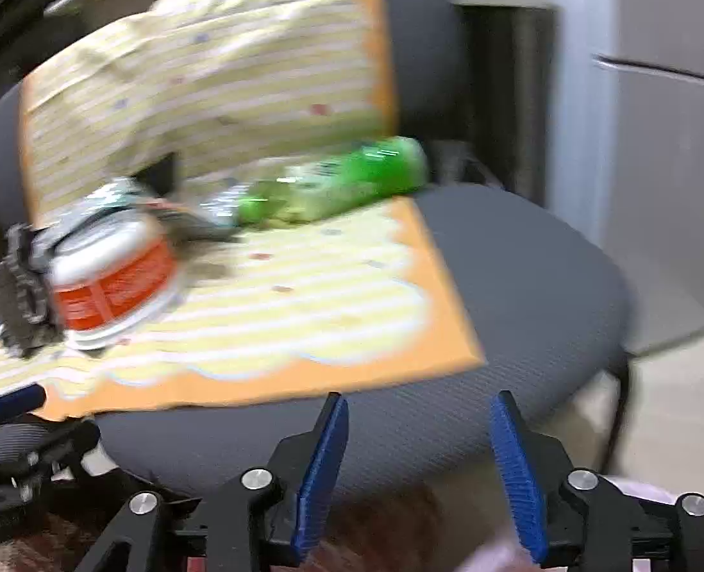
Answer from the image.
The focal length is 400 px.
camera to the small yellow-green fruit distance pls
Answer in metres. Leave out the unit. Not in view.
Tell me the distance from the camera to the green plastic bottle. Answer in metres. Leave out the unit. 0.426
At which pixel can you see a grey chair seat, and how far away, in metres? (515, 305), 0.241 m
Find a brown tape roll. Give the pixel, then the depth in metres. No brown tape roll in view.
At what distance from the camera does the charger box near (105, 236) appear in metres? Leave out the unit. Not in view.
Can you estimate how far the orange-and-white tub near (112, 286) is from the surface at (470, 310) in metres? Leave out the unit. 0.273
